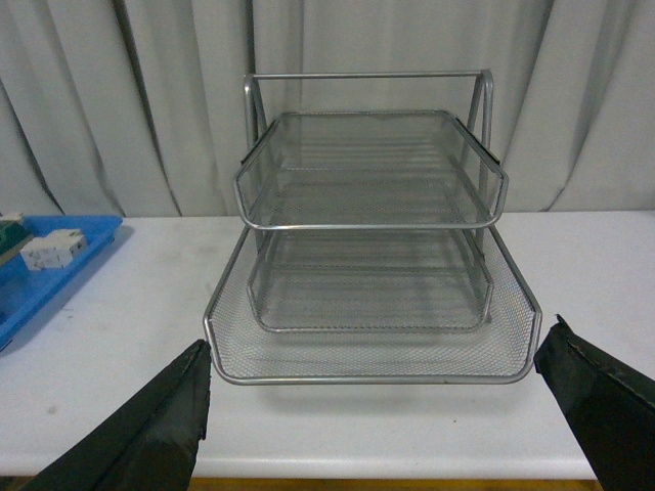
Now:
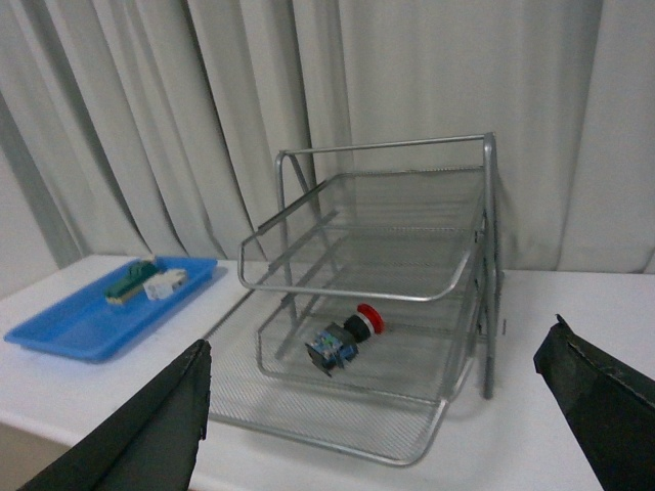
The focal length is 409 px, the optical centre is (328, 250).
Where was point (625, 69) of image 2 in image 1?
[405, 30]
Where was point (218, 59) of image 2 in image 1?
out of view
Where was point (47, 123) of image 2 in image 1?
out of view
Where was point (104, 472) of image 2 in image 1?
on the gripper
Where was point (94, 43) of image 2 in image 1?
out of view
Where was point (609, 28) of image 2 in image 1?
out of view
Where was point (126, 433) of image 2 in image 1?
on the gripper
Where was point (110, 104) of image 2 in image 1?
out of view
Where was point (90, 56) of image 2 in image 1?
out of view
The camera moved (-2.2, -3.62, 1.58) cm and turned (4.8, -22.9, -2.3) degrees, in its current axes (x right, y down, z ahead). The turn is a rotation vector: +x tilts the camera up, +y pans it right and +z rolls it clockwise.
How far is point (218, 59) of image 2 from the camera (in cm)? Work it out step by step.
Same point in image 1: out of view, so can't triangulate
Estimated depth ≈ 67.2 cm
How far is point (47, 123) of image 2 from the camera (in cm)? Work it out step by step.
Same point in image 1: out of view, so can't triangulate
Estimated depth ≈ 90.2 cm
